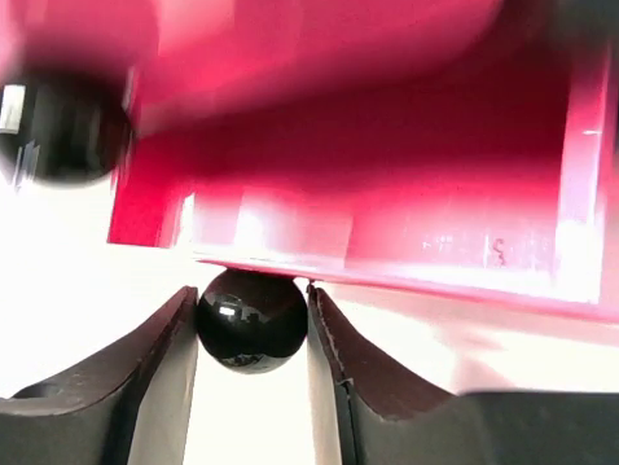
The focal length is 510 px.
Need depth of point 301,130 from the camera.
16.2 cm
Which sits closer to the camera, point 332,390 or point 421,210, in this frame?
point 332,390
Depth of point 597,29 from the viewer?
7.7 cm
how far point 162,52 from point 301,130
6.7 cm
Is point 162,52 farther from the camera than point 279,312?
no
